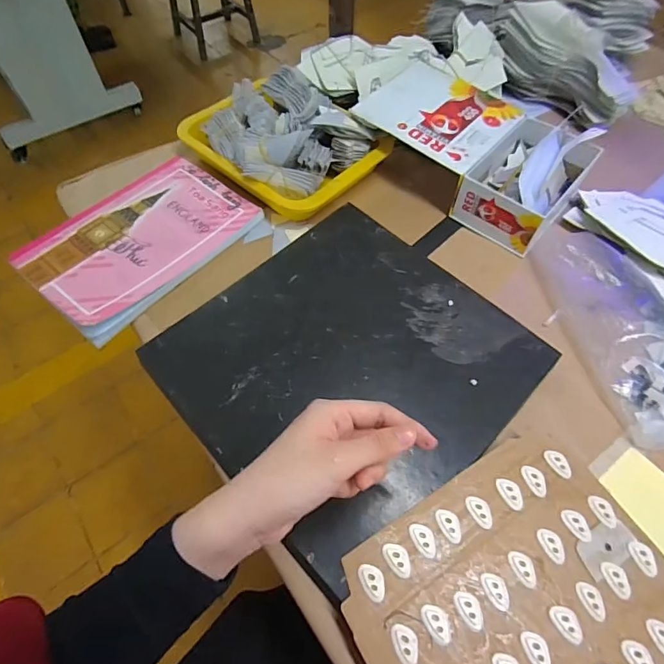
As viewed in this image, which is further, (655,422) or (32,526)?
(32,526)

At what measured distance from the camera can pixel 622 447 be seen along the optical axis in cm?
40.3

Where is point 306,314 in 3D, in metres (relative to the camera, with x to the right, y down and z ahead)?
(-0.027, -0.019, 0.451)

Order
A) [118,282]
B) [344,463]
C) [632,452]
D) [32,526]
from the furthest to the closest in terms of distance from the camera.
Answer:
[32,526]
[118,282]
[632,452]
[344,463]

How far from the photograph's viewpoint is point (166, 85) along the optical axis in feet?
6.108

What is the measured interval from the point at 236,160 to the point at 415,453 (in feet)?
1.294

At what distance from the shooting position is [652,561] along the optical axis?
0.341 metres

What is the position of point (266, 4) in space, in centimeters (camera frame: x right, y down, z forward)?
(-30.2, -149.4, 196.5)

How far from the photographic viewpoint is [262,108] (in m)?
0.564

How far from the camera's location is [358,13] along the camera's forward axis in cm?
187.5

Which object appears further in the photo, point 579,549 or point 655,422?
point 655,422

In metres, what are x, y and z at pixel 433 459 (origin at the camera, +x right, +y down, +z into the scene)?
(0.086, 0.109, 0.369)

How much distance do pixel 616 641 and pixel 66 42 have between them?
6.593ft

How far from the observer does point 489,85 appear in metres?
0.653

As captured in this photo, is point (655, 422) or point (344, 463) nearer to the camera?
point (344, 463)

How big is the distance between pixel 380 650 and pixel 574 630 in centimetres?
14.1

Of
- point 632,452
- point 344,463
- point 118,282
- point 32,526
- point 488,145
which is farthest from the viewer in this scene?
point 32,526

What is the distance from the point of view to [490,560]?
0.333 meters

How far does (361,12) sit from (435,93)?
5.583 feet

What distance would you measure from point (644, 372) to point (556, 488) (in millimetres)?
164

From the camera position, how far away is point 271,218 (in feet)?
1.790

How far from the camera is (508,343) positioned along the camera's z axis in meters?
0.436

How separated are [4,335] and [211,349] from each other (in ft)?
3.654
